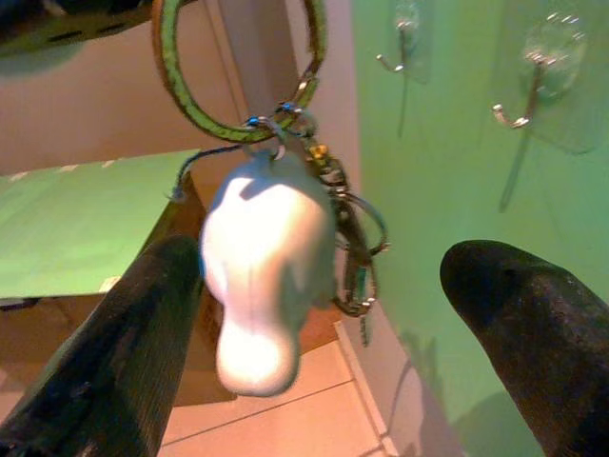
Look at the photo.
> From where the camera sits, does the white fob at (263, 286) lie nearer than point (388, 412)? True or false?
True.
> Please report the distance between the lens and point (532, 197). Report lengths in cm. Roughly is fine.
16
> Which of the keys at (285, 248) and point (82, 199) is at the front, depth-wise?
keys at (285, 248)
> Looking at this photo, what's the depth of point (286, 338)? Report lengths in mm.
75
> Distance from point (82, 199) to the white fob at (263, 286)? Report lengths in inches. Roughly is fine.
33
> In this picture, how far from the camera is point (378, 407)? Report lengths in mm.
786
